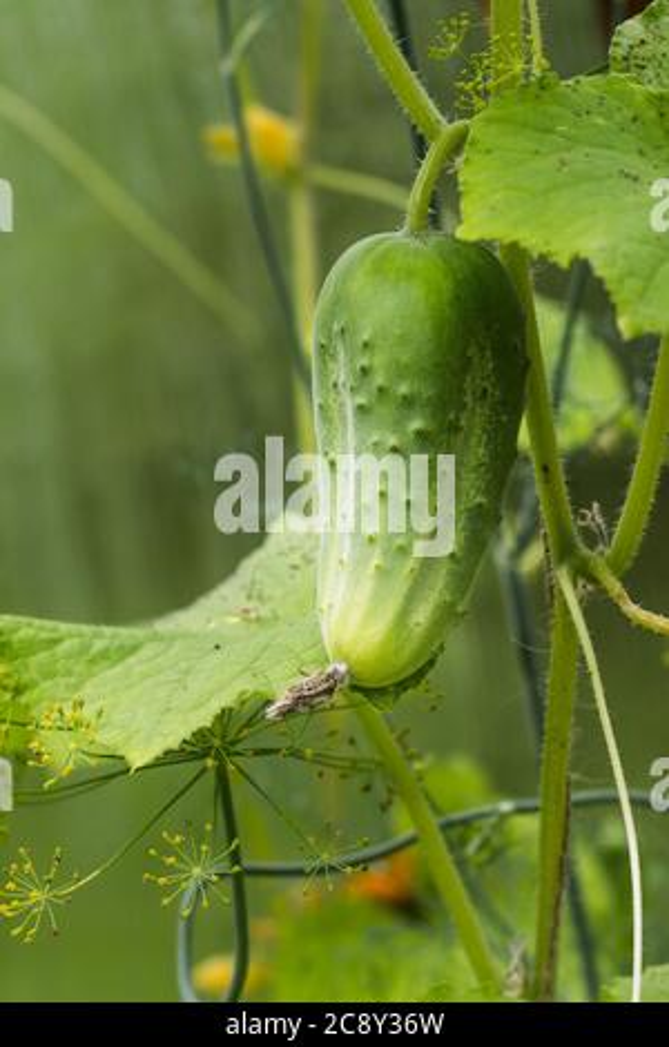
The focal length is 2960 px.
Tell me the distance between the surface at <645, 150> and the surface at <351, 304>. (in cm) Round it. 8cm
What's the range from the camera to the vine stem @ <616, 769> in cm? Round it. 67cm
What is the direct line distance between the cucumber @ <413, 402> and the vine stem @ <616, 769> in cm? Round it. 9cm
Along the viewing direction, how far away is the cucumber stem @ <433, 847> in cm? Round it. 77cm
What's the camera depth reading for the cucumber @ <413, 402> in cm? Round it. 67cm
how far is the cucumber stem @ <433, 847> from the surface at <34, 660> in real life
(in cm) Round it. 12cm
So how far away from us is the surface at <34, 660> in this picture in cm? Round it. 72cm
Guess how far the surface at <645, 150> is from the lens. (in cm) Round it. 66cm
